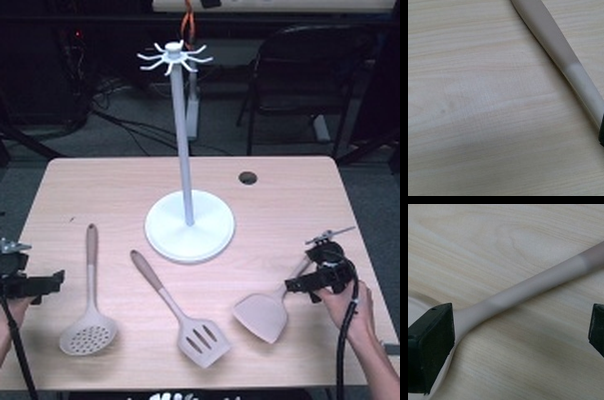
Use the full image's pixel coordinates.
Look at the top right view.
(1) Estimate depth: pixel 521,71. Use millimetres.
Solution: Close to 189 millimetres.
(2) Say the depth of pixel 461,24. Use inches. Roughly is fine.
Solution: Its depth is about 8 inches.
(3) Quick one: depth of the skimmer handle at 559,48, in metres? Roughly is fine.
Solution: 0.18 metres.
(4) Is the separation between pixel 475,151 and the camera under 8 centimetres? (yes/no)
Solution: no
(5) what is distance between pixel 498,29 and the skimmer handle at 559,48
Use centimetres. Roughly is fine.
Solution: About 6 centimetres, straight-line.
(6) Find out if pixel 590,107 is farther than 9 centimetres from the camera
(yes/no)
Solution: yes
